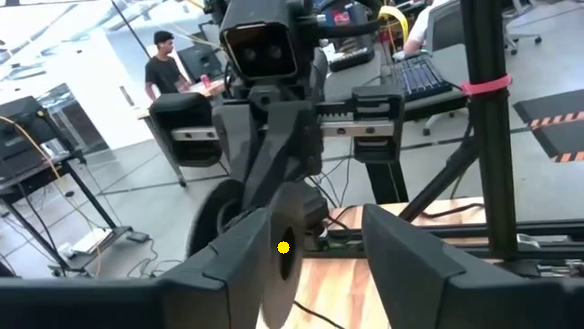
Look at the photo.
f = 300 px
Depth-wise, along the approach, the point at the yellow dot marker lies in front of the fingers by 2 centimetres.
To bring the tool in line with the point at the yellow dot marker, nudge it left.
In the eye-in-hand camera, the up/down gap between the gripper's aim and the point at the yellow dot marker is 3 centimetres down.
